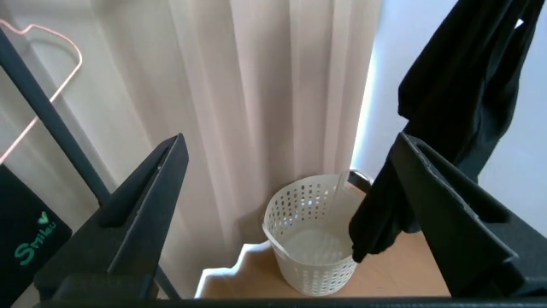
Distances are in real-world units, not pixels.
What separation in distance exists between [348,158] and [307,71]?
62.2 cm

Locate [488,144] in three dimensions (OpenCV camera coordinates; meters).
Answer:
(0.303, -0.013, 0.389)

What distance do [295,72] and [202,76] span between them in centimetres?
30.8

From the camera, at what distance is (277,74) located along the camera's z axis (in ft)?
2.682

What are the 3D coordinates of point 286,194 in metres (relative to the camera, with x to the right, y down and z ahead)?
(0.062, 0.166, 1.139)

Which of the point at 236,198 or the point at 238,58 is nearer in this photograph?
the point at 238,58

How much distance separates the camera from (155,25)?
552mm

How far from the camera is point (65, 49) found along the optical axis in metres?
0.492

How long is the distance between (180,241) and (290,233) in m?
0.501

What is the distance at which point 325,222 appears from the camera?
4.163 feet

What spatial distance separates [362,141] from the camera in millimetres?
1333

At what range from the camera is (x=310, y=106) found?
3.249ft

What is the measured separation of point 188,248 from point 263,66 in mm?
693

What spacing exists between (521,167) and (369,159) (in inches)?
22.77

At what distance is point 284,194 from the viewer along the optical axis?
3.696ft

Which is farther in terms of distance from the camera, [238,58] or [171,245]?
[171,245]

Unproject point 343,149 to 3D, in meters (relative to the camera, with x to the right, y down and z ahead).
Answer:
(0.332, -0.020, 1.302)

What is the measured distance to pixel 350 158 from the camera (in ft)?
4.574

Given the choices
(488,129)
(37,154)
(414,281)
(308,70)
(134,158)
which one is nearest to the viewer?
(488,129)

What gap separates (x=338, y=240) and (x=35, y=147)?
3.623 feet

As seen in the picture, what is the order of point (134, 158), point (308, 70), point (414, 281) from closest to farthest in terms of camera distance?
point (134, 158)
point (308, 70)
point (414, 281)

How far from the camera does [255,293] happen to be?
1113 millimetres

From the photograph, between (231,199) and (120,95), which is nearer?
(120,95)
